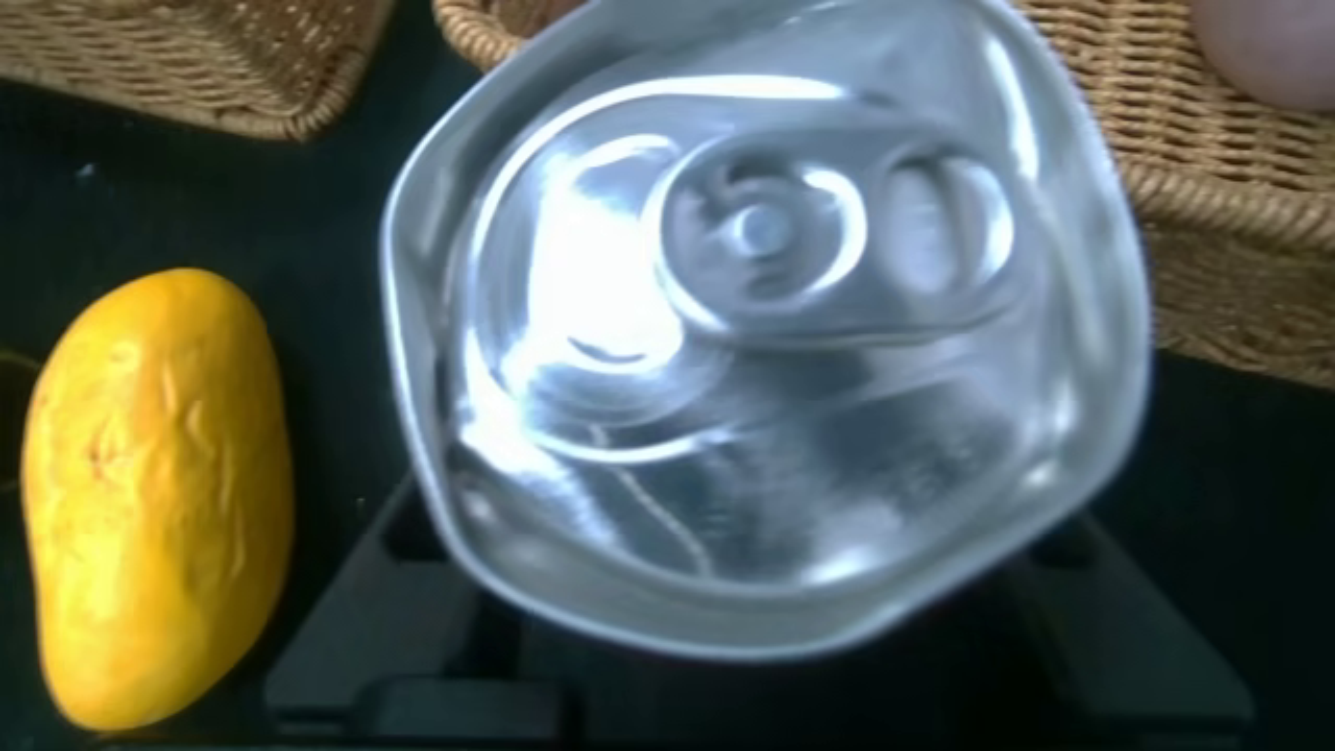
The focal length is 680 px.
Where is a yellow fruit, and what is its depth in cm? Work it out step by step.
Pixel: (155, 439)
Endpoints: (133, 281), (183, 706)
Apparent size = sqrt((183 - 133)^2 + (706 - 281)^2) = 428 px
Actual size ≈ 11.1 cm
Distance from the camera = focal length * actual size / apparent size = 680 * 11.1 / 428 = 17.6 cm
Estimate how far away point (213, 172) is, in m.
0.234
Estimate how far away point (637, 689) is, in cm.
18.7
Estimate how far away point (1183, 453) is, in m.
0.171
